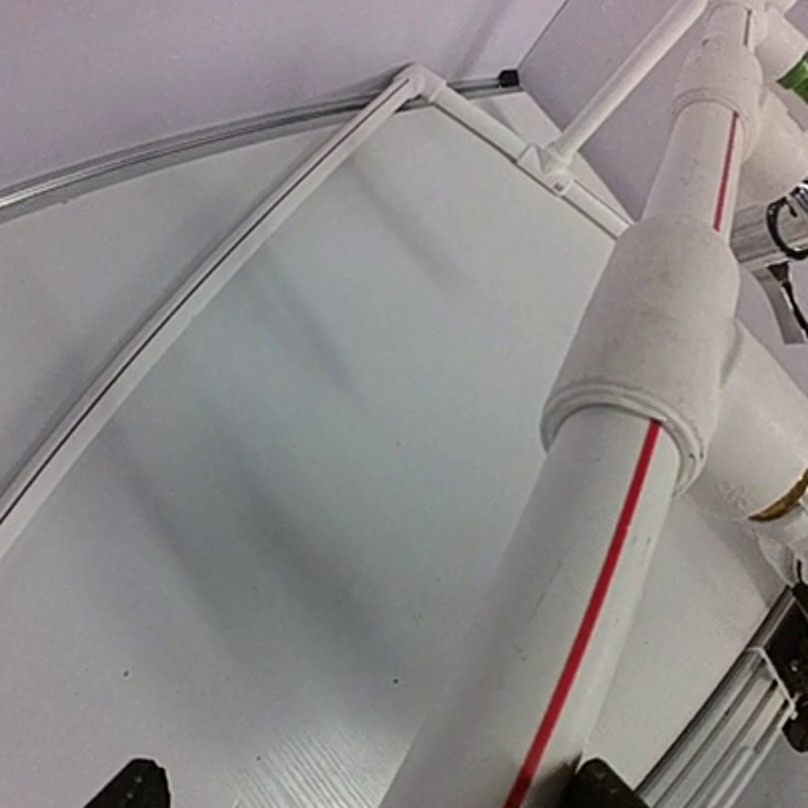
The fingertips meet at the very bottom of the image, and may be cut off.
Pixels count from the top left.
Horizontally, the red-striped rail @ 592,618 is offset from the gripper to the right.
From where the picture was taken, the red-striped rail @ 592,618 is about 9.9 cm away.
